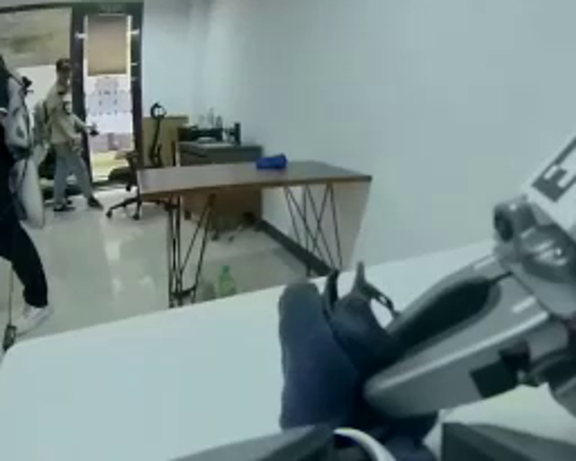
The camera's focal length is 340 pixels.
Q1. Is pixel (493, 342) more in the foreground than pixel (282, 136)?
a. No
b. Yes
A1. b

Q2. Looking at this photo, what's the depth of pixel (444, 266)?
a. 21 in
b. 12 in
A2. a

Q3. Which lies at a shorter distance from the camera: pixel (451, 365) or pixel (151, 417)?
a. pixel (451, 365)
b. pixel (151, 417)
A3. a

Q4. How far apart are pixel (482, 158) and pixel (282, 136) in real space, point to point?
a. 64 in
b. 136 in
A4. a

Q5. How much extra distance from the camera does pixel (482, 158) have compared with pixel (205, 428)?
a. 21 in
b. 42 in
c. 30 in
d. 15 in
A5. c

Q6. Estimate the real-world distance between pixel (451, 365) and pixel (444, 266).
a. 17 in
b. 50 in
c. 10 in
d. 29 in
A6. a

